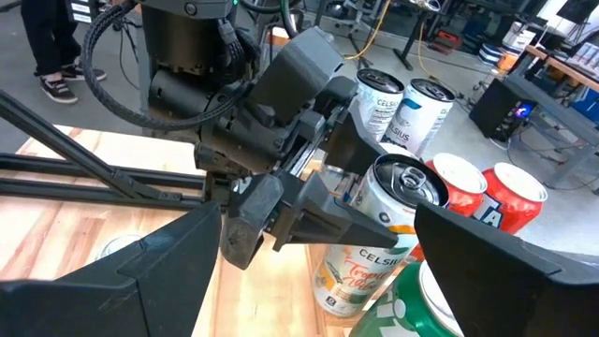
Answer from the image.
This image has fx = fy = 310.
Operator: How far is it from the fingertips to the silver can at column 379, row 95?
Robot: 0.233m
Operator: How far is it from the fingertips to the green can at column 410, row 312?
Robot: 0.121m
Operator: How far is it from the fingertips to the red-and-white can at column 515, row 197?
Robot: 0.272m
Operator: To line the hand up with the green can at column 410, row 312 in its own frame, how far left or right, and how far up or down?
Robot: right 0.059m / down 0.095m
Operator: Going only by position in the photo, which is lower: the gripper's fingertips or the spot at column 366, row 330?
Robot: the spot at column 366, row 330
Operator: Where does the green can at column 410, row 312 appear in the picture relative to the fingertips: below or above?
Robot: below
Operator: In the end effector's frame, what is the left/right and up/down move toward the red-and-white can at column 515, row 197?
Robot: right 0.200m / down 0.076m
